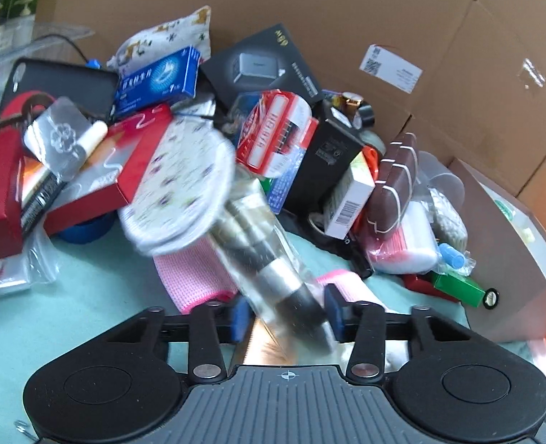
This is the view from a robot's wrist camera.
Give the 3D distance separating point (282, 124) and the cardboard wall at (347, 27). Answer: around 0.228m
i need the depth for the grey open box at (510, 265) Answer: around 0.219m
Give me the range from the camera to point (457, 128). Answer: around 0.330m
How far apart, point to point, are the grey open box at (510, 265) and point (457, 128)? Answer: around 0.228m
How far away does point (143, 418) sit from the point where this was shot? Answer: around 0.041m
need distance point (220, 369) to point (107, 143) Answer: around 0.212m
